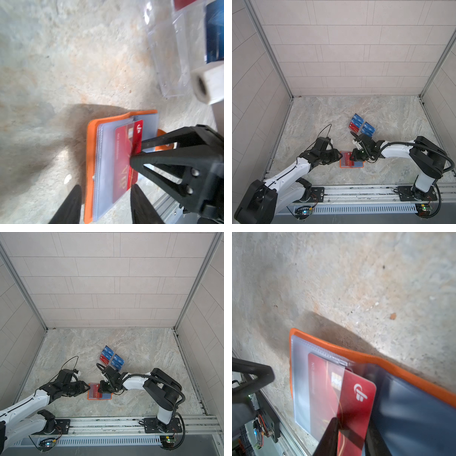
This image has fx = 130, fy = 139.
To center the blue card at pixel 428,416 on the gripper's axis, what sideways and vertical motion is required? In m, please.
0.042 metres right; 0.030 metres up

Can you tell me the distance from the gripper's fingers to the red card at pixel 356,396? In m, please.
0.031 metres

